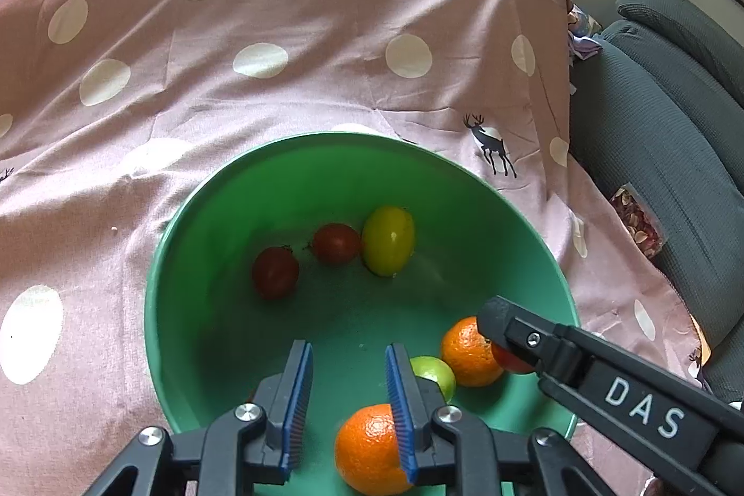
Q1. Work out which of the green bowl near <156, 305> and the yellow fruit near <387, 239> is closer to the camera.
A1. the green bowl

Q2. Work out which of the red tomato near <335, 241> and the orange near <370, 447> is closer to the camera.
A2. the orange

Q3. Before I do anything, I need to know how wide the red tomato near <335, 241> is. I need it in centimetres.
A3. 3.3 centimetres

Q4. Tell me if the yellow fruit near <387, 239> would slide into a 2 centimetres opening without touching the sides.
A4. no

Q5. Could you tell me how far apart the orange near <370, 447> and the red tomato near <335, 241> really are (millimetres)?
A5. 125 millimetres

